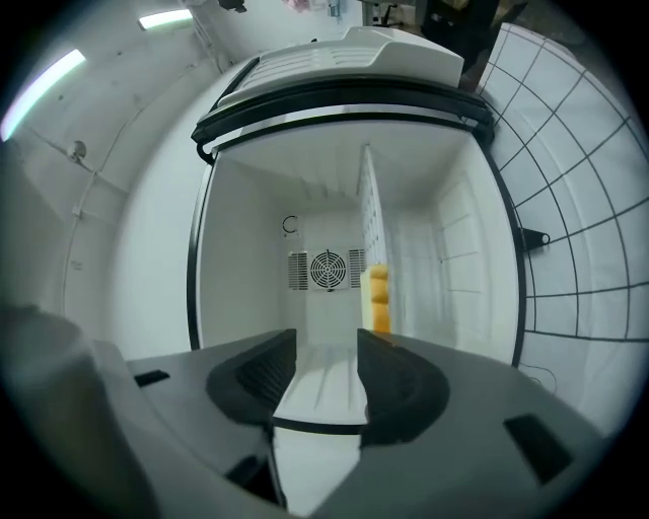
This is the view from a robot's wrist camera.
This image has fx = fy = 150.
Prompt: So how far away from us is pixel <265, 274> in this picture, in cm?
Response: Estimated at 32.9 centimeters.

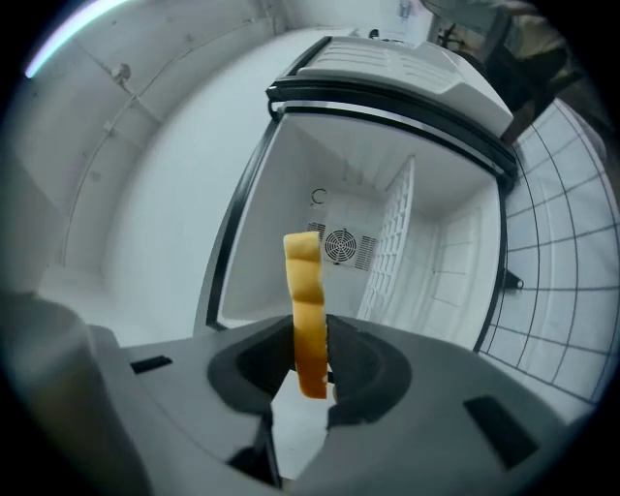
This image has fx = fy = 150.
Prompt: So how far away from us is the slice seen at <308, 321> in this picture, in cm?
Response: Estimated at 9.6 centimeters.

